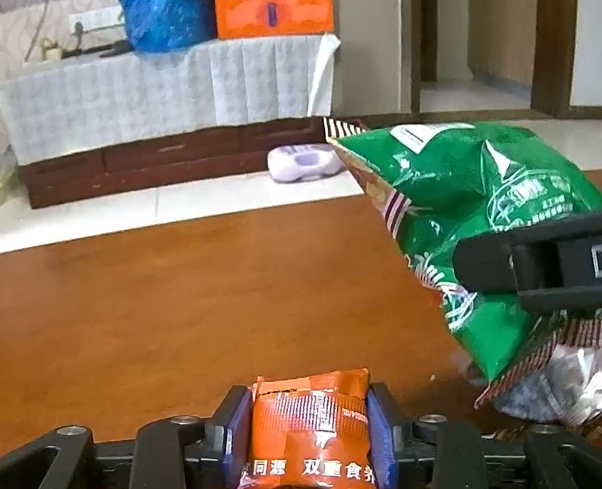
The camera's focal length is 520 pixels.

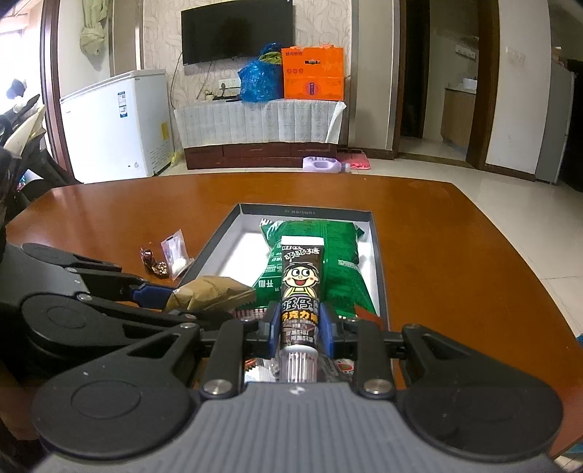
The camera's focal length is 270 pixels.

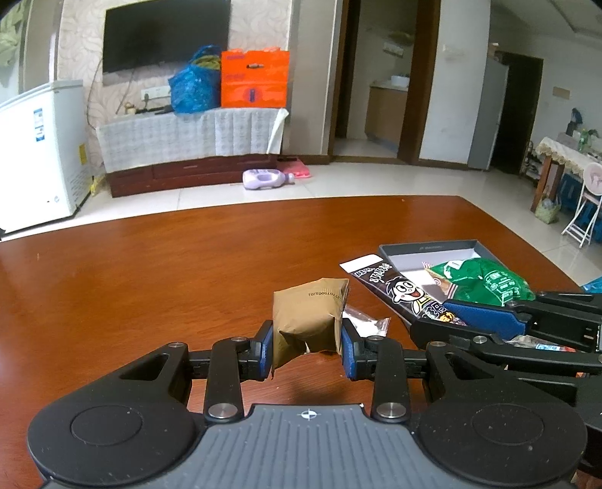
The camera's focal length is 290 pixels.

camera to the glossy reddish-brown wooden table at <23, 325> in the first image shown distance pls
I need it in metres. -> 0.41 m
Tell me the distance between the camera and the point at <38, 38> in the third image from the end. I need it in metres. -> 2.05 m
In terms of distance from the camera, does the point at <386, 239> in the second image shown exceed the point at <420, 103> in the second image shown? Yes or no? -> no
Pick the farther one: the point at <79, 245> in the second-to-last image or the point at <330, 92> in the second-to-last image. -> the point at <330, 92> in the second-to-last image
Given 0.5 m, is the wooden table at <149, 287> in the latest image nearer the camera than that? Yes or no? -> yes
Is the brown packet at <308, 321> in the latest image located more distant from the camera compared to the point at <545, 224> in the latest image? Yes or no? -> no
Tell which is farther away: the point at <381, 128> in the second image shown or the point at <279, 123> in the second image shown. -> the point at <381, 128> in the second image shown
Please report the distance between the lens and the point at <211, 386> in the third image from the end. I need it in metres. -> 0.34 m
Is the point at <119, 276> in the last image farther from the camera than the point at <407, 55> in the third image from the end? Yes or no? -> no
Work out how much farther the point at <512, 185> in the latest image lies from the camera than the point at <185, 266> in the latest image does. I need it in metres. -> 2.59 m
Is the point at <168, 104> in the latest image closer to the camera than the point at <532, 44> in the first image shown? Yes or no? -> yes
